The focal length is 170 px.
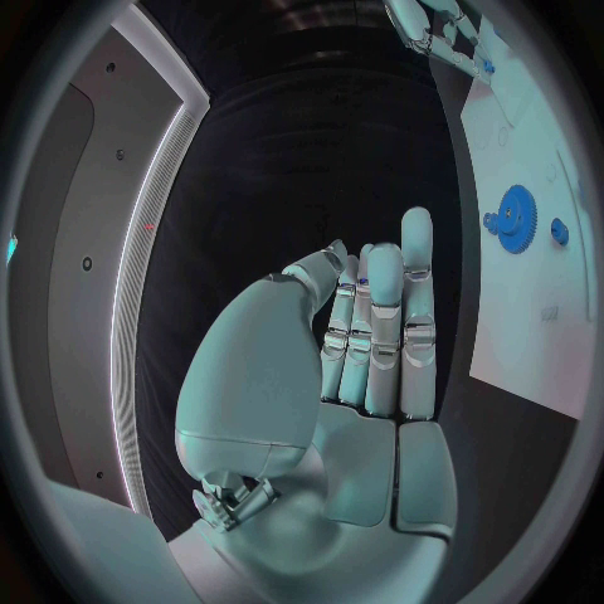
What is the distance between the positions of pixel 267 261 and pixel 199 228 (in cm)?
52.5

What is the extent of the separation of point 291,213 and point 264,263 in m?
0.193

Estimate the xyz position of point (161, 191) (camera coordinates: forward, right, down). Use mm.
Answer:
(969, -1132, -706)

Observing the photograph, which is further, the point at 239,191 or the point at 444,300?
the point at 239,191

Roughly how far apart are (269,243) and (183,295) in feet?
1.966

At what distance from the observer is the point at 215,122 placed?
942mm

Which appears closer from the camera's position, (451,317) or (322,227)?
(451,317)

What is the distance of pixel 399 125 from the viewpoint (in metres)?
0.524

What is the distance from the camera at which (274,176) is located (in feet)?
2.275

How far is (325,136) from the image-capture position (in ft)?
2.071

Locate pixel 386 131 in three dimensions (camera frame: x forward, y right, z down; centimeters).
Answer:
(54.2, 35.3, -58.8)

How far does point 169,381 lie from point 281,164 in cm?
118.7

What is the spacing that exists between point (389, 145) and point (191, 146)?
146.8cm

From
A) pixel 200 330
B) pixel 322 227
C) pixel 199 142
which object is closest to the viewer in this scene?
pixel 322 227

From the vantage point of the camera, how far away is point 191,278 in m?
0.816

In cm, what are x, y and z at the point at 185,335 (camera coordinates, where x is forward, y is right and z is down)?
(80.7, -65.5, 14.3)

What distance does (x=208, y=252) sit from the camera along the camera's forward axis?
78.8 cm

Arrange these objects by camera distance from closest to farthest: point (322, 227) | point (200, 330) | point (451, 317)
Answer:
point (451, 317) → point (322, 227) → point (200, 330)

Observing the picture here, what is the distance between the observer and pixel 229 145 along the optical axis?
2.743ft

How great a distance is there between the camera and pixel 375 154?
1.814 feet

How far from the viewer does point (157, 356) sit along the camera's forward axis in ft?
2.930

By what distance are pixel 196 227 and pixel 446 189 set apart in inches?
47.82
